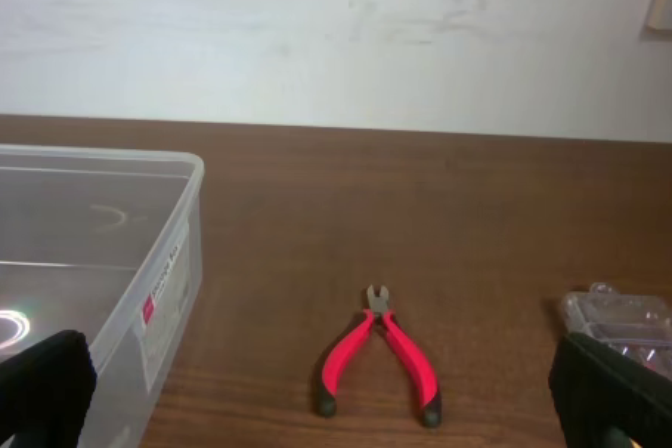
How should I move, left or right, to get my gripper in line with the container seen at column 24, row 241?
The container seen at column 24, row 241? left.
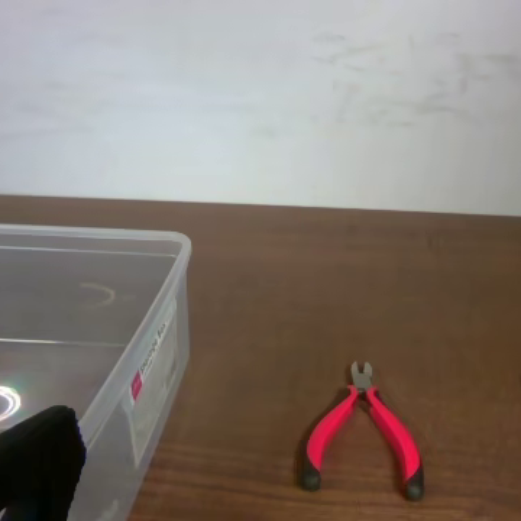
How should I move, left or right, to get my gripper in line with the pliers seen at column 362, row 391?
The pliers seen at column 362, row 391? right.
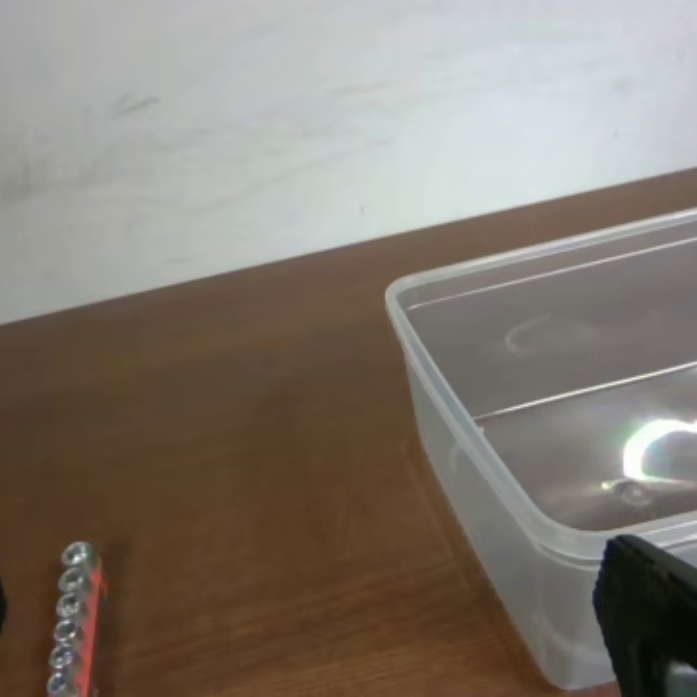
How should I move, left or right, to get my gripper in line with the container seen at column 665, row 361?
The container seen at column 665, row 361? right.
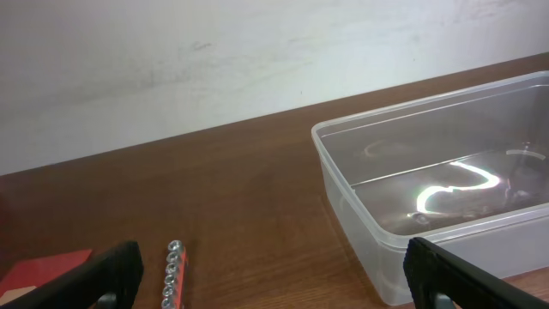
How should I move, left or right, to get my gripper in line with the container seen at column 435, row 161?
The container seen at column 435, row 161? right.
